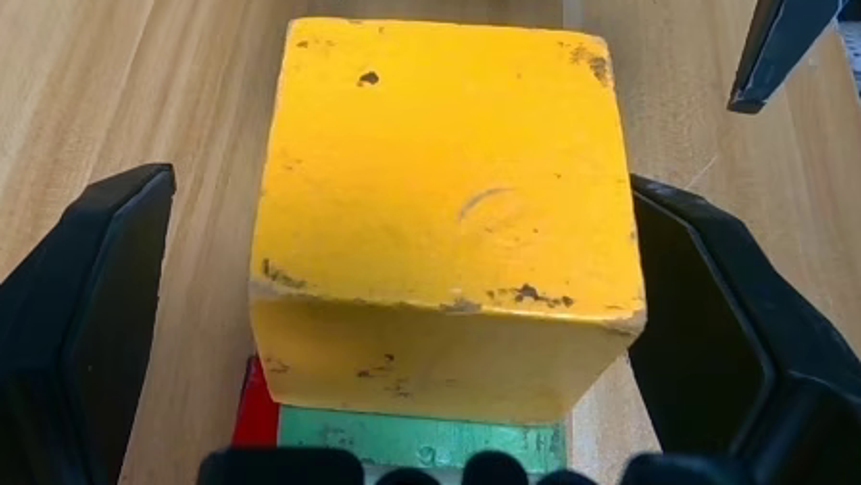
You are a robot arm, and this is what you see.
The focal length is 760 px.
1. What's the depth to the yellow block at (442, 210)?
About 8.3cm.
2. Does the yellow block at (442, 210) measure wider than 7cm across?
Nope.
